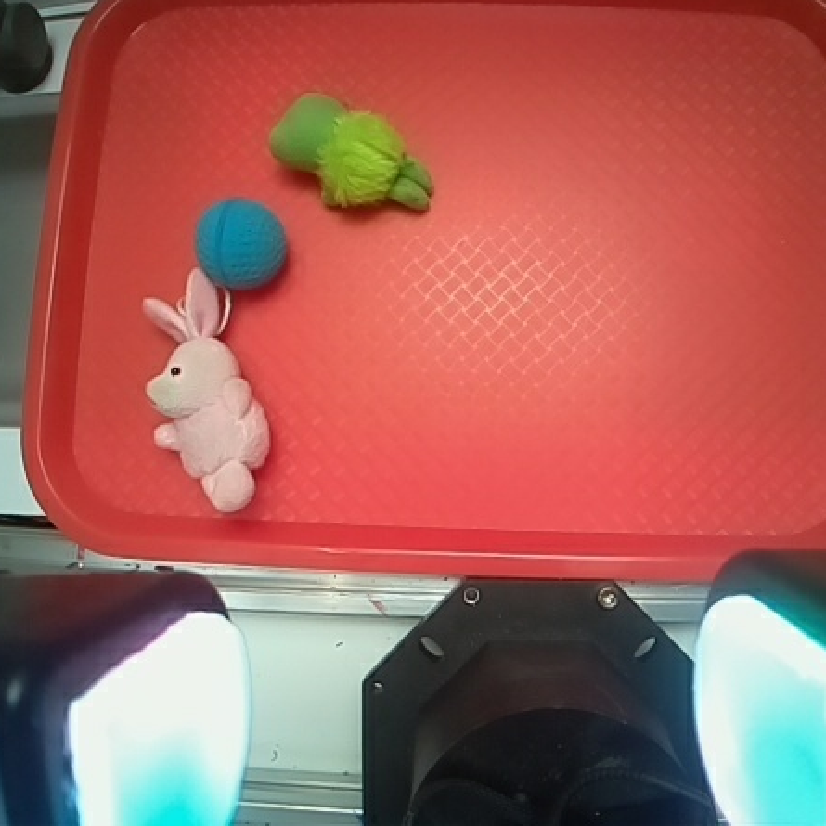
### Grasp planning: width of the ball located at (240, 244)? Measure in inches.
1.7 in

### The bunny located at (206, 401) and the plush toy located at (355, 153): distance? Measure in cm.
14.0 cm

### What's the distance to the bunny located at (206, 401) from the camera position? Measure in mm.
286 mm

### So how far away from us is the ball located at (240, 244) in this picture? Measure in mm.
293 mm

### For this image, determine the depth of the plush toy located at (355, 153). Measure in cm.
29.7 cm

